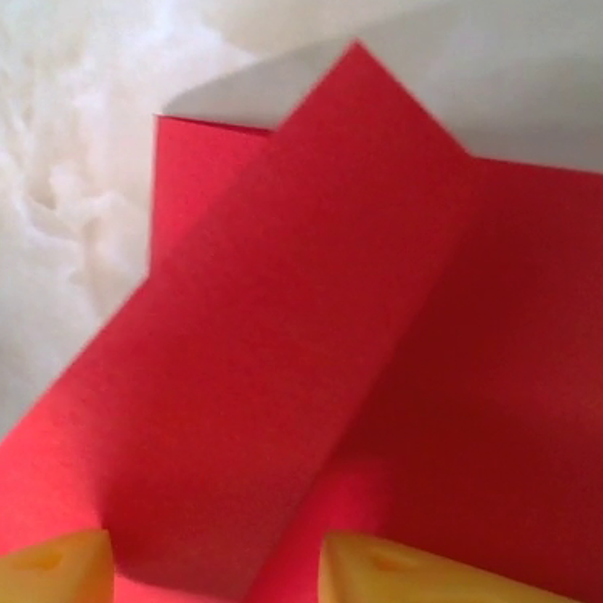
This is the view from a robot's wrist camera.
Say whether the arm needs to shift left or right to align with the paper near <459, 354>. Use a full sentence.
The paper near <459, 354> is positioned to the gripper's right.

